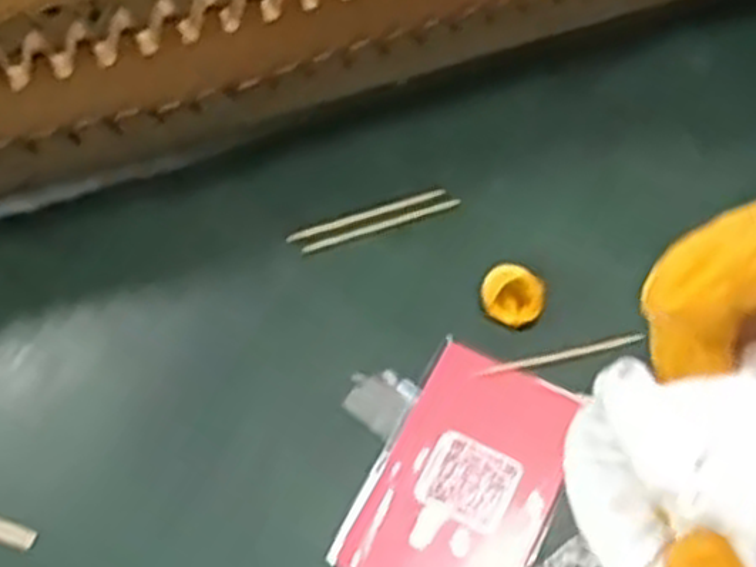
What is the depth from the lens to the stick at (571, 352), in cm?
36.7
